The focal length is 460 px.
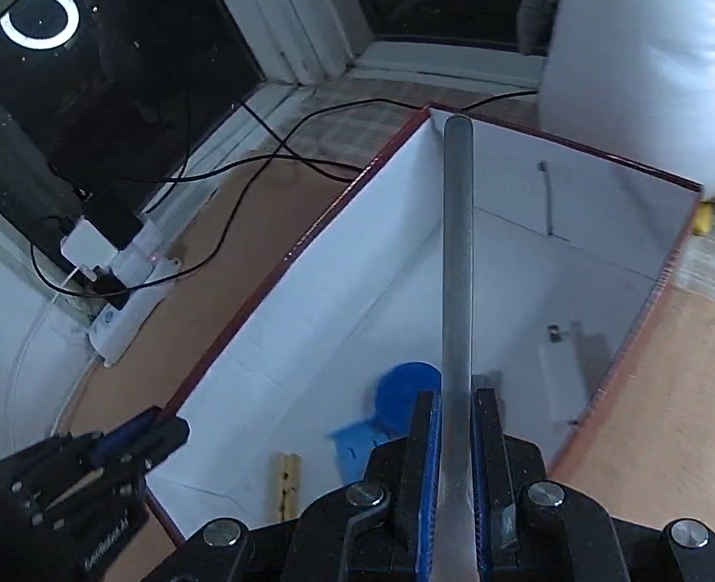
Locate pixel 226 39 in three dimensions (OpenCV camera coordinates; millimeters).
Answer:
(-182, -312, 512)

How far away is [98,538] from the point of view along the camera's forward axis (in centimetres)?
15.7

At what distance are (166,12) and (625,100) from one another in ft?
1.612

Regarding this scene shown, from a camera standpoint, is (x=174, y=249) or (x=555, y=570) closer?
(x=555, y=570)

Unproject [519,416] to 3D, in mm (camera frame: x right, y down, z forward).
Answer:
(97, 78, 263)

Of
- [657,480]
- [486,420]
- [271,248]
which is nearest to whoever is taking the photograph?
[486,420]

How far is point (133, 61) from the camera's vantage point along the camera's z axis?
1.446 ft

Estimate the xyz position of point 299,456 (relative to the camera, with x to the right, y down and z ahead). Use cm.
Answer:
(-4.3, 11.3, 30.7)

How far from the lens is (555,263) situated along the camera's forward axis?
30.6 centimetres

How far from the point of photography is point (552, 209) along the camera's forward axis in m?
0.292

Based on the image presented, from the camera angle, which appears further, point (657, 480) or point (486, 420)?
point (657, 480)

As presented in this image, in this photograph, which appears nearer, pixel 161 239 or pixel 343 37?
pixel 161 239

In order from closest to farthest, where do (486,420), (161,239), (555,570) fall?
(555,570)
(486,420)
(161,239)

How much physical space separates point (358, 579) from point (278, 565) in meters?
0.014

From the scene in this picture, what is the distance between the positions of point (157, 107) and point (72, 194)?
160 mm

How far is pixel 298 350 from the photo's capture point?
310 millimetres

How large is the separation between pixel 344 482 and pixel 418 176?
8.44 inches

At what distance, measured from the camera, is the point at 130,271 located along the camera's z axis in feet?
1.418

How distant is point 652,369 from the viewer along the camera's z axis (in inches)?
9.53

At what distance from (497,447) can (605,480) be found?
0.190m

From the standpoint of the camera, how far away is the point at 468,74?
0.452 meters

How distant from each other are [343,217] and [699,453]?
262mm

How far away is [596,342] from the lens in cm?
26.5
